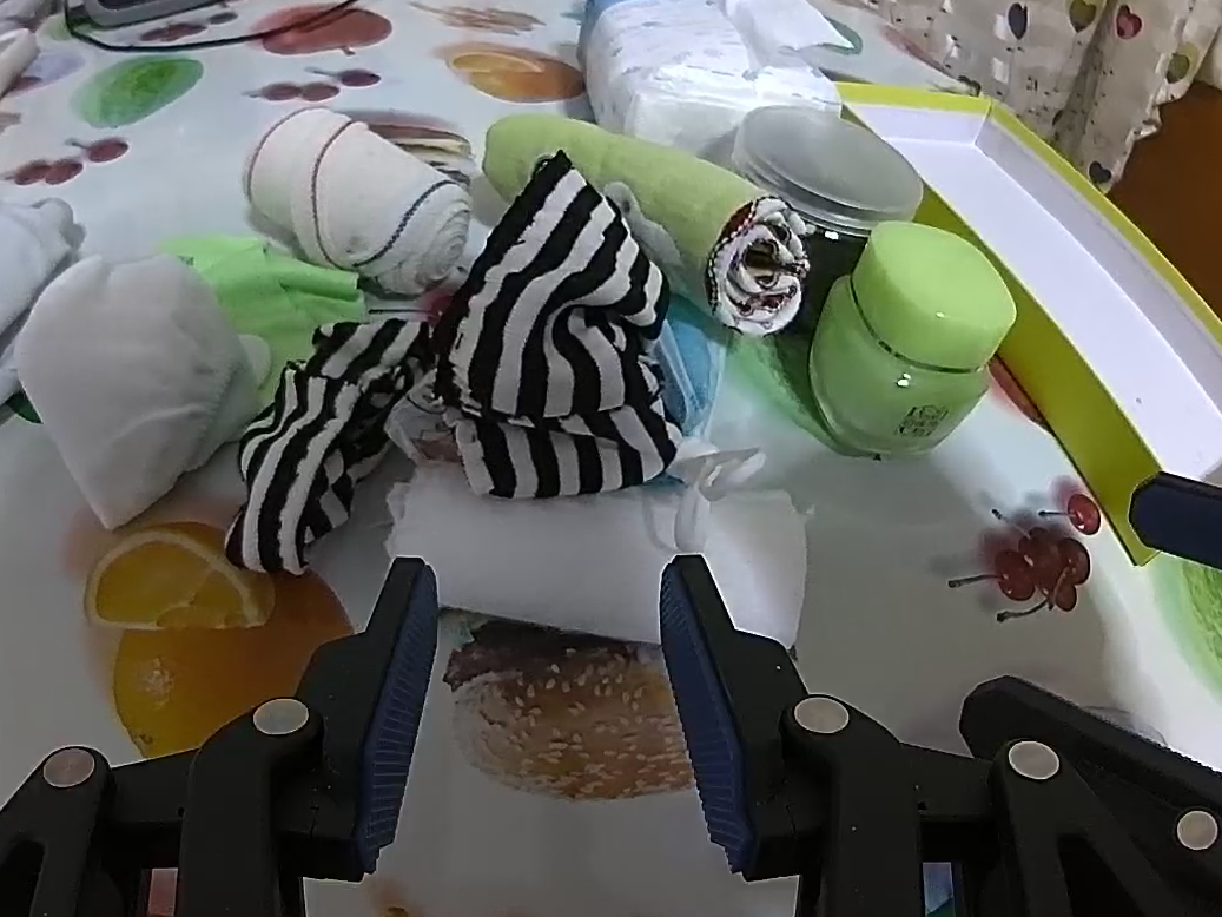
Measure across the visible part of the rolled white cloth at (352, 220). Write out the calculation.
Actual size ≈ 4.6 cm
Edges: (324, 267), (399, 146)
Apparent size = √((399 − 324)² + (267 − 146)²) = 142 px
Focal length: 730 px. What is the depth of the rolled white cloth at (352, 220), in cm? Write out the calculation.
Depth = focal length × actual size ÷ apparent size = 730 × 4.6 ÷ 142 = 23.6 cm
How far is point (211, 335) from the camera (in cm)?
18.3
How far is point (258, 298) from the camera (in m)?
0.225
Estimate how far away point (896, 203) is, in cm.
21.5
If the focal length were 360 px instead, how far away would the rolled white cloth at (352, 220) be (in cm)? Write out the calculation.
Depth = focal length × actual size ÷ apparent size = 360 × 4.6 ÷ 142 = 11.7 cm
